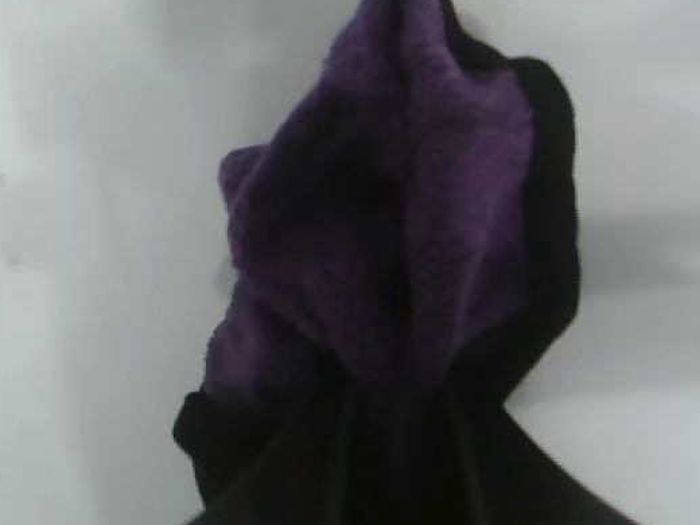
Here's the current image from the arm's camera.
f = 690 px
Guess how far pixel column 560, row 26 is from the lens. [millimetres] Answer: Approx. 141mm
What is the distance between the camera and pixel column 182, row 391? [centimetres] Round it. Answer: Approx. 19cm
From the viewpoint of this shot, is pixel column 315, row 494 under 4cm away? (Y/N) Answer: N
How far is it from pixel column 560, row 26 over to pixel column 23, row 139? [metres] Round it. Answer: Approx. 0.15m
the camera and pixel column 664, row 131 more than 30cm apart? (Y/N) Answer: N
